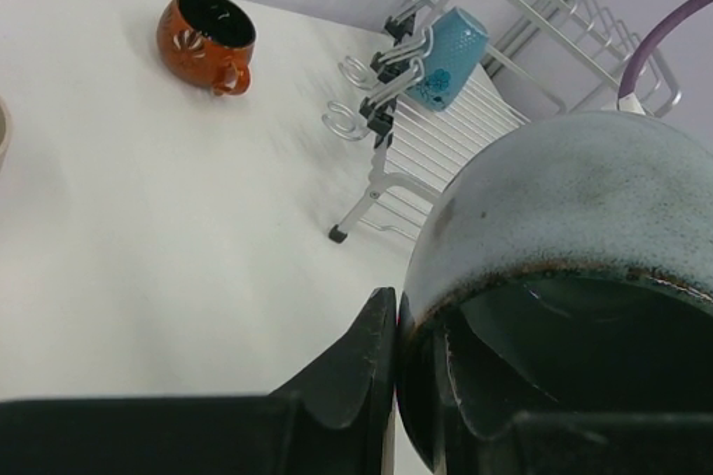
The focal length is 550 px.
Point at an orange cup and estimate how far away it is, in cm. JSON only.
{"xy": [199, 14], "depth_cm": 49.9}
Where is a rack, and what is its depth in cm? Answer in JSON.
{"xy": [401, 184], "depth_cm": 46.4}
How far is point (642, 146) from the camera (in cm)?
11.6
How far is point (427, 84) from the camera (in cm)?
63.8
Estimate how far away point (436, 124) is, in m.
0.729
